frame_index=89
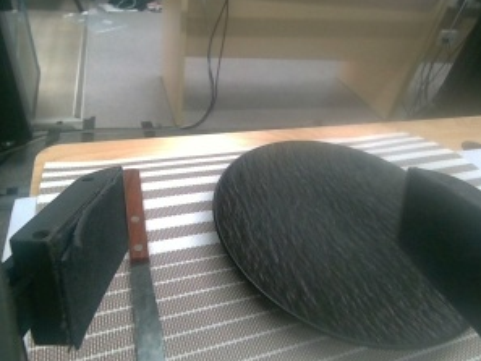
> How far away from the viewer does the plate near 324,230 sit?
Roughly 28.9cm.
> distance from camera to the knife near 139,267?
Roughly 24.1cm.
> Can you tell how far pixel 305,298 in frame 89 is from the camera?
22.6cm.
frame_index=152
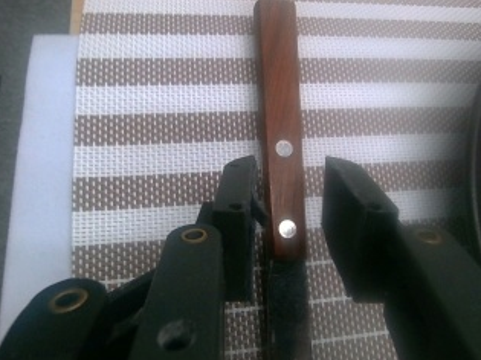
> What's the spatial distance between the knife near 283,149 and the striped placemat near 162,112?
They're about 4.9cm apart.
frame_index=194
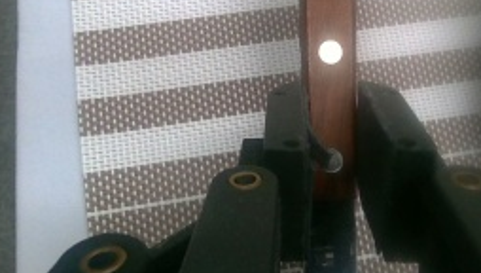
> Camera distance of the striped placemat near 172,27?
Maybe 13.6cm.
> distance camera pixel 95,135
13.2cm or so.
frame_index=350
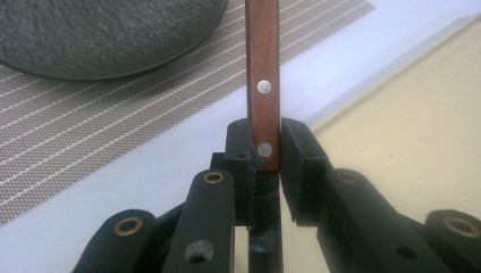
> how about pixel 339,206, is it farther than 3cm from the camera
yes
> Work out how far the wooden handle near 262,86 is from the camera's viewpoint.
About 9.7cm.
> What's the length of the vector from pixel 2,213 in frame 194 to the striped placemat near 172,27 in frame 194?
Just about 79.2cm.
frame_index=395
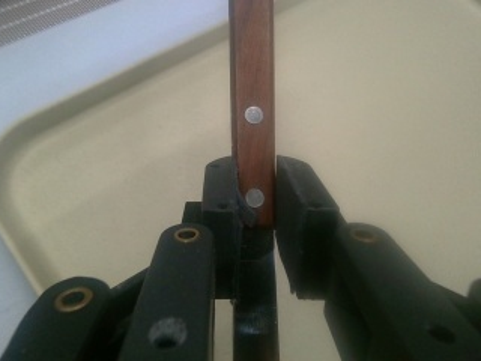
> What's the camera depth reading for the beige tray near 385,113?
21.2cm from the camera.
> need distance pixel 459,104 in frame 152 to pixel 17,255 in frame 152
Roughly 17.4cm in a straight line.
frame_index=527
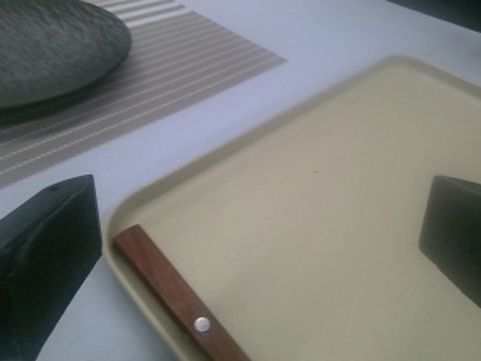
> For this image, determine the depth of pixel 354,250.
Roughly 19.3cm.
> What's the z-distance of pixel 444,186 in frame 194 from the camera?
I'd say 6.7cm.
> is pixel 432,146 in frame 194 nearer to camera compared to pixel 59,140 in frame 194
yes
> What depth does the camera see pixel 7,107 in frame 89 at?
Somewhere near 113.4cm.
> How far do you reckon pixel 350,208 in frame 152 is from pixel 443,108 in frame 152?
Roughly 8.6cm.
